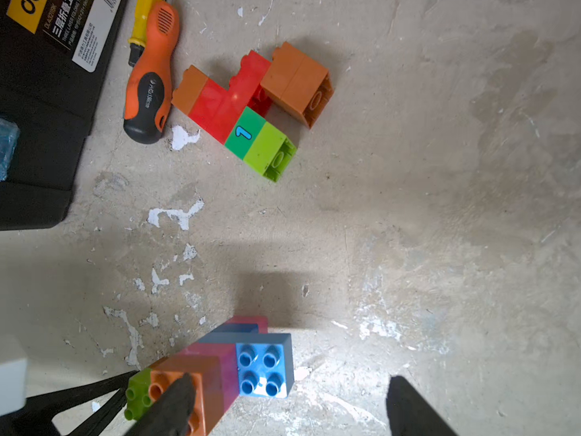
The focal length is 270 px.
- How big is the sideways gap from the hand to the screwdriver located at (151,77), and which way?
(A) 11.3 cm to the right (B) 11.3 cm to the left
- B
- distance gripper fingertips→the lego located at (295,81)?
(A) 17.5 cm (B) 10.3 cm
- A
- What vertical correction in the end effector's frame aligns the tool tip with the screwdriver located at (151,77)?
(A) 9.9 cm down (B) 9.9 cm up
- B
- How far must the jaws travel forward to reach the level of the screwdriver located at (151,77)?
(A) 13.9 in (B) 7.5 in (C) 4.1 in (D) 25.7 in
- B
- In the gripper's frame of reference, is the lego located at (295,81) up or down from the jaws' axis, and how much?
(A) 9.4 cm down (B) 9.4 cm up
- B
